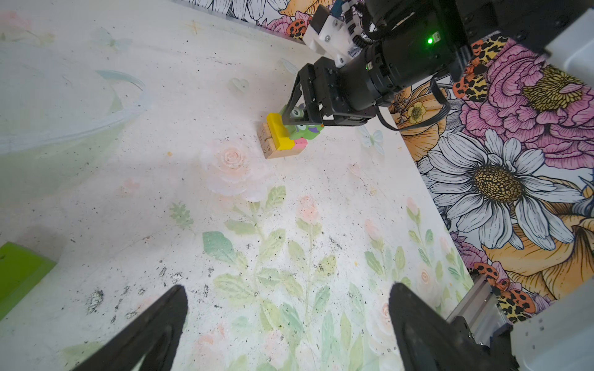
- In terms of distance from the camera, by what margin does the point at (429, 205) exceed the point at (121, 37)?
A: 0.459 m
B: 0.267 m
C: 0.090 m
D: 0.155 m
- B
- Looking at this photo, would you say the point at (316, 96) is nearer to the camera than the point at (399, 249)?
A: No
B: Yes
- B
- Estimate the distance that separates the point at (314, 296) and the point at (440, 301).
A: 0.332 m
B: 0.695 m
C: 1.456 m
- A
- How far would I have to move to get from the point at (316, 96) to the point at (504, 287) in a straight line?
A: 1.346 m
B: 2.487 m
C: 0.729 m
D: 4.594 m
- C
